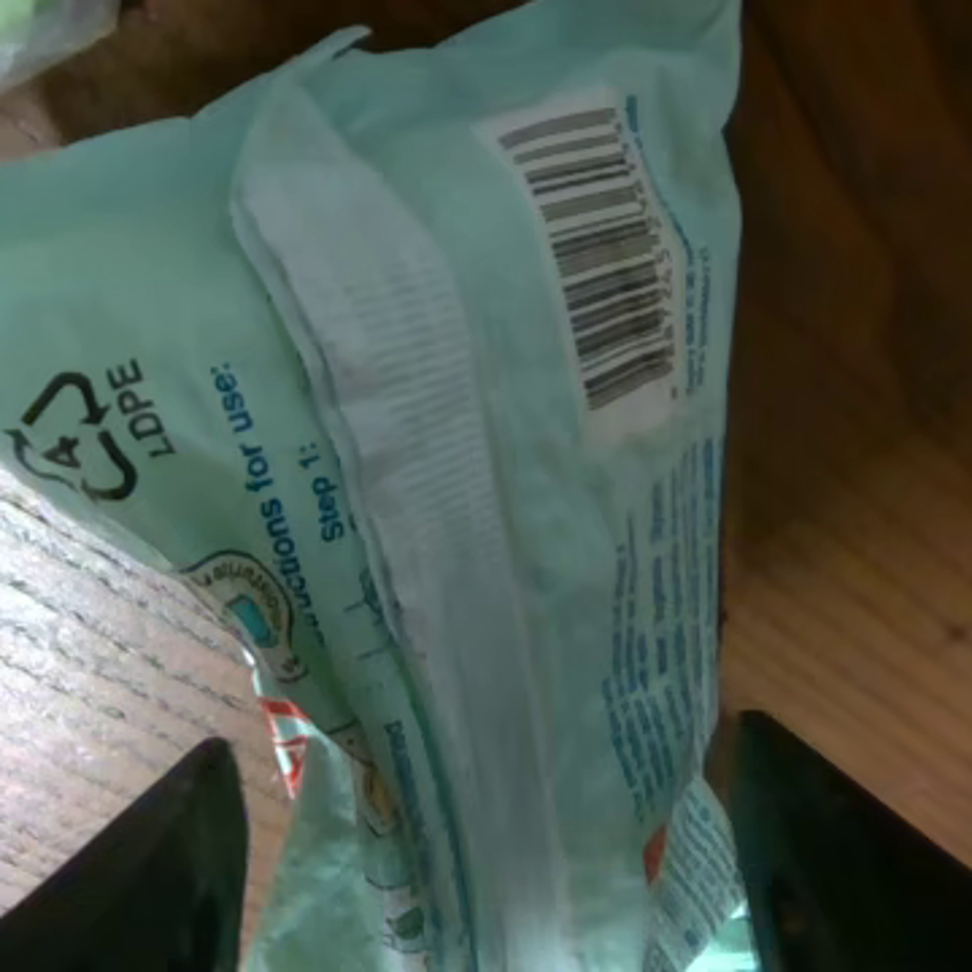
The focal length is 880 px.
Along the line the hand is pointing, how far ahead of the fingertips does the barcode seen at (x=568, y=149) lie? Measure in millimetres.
Roughly 10 mm ahead of the tips.
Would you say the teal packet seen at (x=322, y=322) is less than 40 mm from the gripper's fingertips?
no
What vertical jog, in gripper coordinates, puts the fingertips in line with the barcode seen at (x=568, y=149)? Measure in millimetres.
It's 66 mm up in the gripper's frame.
